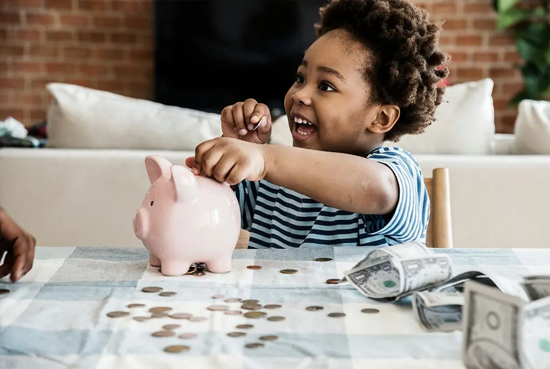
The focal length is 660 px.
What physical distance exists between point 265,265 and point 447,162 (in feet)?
4.12

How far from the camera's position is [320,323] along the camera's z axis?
2.05 feet

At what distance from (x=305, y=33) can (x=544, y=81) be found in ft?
5.34

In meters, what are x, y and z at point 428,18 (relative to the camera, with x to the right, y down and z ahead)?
(0.28, -0.30, 1.19)

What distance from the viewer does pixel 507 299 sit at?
499 mm

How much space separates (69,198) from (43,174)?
11 cm

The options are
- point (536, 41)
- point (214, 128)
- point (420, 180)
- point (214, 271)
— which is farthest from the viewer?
point (536, 41)

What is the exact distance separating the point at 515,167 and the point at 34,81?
12.4ft

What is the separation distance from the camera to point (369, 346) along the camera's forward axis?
0.57 m

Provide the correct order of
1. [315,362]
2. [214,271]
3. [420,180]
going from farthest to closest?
[420,180], [214,271], [315,362]

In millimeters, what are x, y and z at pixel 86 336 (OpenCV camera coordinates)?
(-166, 134, 583)

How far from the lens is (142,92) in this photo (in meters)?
4.79

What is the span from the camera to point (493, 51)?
4.71 metres

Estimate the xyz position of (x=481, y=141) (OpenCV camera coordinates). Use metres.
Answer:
(0.65, -0.14, 2.08)

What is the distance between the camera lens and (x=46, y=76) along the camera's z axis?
15.6 feet

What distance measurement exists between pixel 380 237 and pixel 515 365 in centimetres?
64

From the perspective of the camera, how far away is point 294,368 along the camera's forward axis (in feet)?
1.72

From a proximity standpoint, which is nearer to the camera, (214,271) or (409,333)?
(409,333)

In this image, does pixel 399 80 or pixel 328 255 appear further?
pixel 399 80

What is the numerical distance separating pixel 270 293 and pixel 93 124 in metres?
1.48

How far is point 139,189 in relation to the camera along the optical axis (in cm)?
202

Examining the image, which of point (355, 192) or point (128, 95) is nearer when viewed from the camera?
point (355, 192)

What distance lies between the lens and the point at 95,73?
15.6 ft
